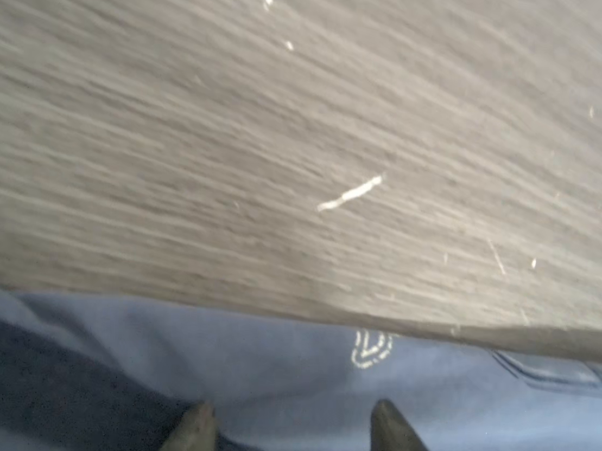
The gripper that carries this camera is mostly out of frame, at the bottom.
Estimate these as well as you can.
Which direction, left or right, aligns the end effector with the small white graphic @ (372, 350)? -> Right, that's it.
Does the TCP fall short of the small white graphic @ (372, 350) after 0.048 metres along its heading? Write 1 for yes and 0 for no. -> 0
